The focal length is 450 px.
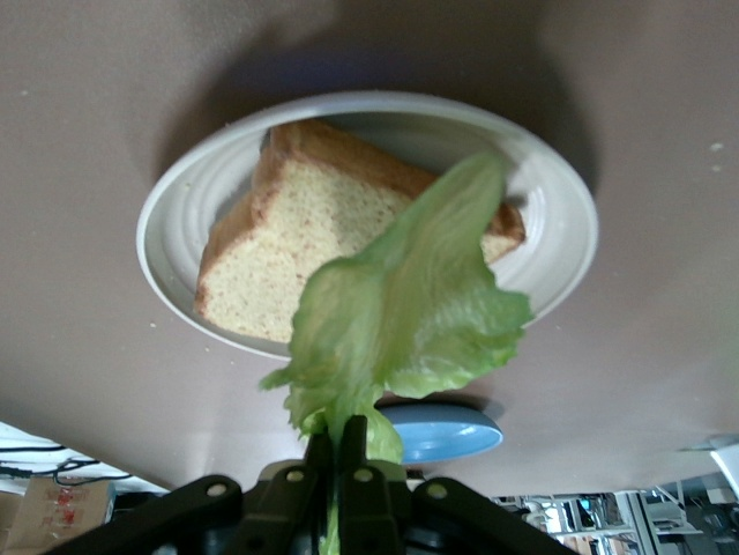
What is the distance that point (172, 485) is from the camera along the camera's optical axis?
892 mm

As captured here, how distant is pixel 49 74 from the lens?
14.3 cm

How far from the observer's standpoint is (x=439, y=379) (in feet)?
0.491

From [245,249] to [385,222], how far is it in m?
0.056

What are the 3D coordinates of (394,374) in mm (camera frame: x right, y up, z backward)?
(7, -32, -150)

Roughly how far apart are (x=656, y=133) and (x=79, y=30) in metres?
0.202

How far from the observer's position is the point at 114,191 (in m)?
0.188

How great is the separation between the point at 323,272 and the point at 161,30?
87 millimetres

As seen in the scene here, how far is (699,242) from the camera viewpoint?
0.233 meters

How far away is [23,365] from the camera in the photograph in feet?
1.142

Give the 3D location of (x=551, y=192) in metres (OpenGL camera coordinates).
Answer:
(0.071, 0.035, -0.177)

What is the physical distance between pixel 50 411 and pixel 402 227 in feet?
1.588

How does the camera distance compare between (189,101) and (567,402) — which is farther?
(567,402)

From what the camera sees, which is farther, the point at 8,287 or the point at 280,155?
the point at 8,287

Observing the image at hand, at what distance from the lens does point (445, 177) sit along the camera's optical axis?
0.452 ft

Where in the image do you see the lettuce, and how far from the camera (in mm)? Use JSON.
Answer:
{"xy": [404, 313], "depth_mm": 144}

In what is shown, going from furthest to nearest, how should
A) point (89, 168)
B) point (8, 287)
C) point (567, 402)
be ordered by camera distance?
point (567, 402) > point (8, 287) > point (89, 168)

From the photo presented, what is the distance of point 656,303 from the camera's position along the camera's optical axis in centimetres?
29.1

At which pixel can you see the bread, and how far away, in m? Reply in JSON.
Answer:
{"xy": [290, 231], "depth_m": 0.168}
